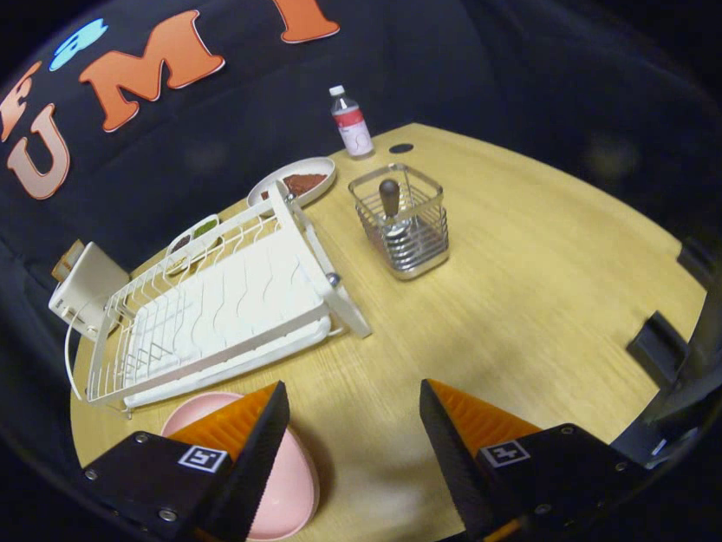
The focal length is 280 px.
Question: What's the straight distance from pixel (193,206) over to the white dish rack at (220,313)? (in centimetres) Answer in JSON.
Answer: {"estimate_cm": 46.5}

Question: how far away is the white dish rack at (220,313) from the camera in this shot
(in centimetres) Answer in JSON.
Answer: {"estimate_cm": 36.6}

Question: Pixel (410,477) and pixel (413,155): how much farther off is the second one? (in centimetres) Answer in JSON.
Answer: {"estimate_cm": 38.2}

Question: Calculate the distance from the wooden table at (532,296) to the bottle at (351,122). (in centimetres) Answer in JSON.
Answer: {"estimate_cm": 48.7}

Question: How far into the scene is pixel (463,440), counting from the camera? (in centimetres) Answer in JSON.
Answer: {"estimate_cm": 7.8}

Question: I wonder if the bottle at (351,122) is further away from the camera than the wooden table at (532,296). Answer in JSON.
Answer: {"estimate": true}

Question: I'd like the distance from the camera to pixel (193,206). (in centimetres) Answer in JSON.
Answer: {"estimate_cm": 65.3}

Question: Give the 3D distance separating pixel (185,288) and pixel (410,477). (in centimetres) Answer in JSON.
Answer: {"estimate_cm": 46.7}

